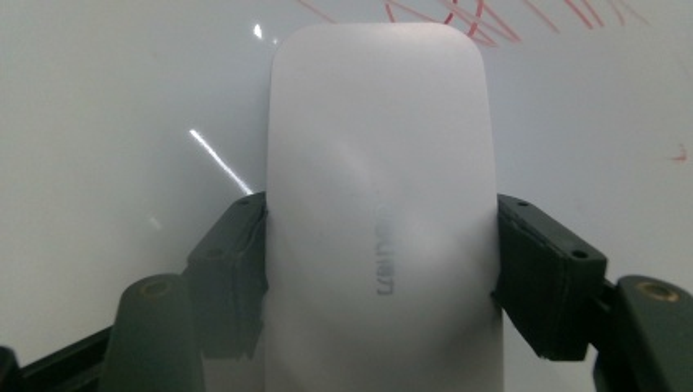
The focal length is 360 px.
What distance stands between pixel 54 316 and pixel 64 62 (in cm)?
9.8

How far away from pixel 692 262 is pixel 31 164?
264 mm

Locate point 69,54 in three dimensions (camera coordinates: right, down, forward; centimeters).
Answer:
(-10.9, -5.6, 13.9)

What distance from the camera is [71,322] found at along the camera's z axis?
0.432 feet

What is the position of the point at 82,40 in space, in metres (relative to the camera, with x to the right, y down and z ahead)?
(-0.104, -0.062, 0.139)

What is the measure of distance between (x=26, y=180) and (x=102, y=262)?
0.044 m

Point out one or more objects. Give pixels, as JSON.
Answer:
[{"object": "white eraser", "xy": [380, 188]}]

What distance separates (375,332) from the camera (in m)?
0.086

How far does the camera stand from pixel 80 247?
13.3 centimetres

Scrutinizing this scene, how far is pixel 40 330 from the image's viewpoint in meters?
0.131

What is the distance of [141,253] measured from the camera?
13.4 cm

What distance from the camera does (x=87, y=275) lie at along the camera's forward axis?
0.133 metres

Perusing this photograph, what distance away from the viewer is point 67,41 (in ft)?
0.457

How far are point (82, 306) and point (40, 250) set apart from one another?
26 mm

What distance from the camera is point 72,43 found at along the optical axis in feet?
0.457
